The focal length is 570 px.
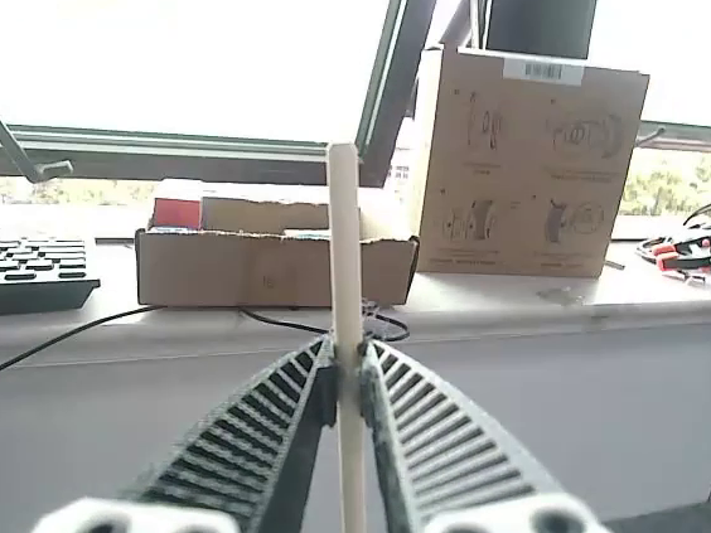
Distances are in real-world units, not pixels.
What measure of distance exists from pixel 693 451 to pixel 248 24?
70.6cm

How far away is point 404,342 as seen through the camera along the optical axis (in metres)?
0.439

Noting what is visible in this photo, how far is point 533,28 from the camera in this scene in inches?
22.85

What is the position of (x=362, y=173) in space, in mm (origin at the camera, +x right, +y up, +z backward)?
(10, 131, -796)

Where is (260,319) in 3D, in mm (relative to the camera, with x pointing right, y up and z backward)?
(-64, -36, -383)

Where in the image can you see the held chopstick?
(344,236)

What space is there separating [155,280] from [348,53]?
1.579 ft

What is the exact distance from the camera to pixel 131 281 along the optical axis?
1.345 ft

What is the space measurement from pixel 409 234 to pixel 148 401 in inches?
8.48

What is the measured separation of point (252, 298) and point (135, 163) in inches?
16.55

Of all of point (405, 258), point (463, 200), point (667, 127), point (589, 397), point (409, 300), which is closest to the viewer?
point (405, 258)

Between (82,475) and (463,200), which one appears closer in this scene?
(82,475)

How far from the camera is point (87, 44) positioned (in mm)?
657

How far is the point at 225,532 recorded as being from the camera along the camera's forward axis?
73 millimetres

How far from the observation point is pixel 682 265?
1.913 feet

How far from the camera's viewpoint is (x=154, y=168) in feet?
2.383

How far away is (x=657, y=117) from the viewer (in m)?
1.039

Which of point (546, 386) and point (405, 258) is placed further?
point (546, 386)
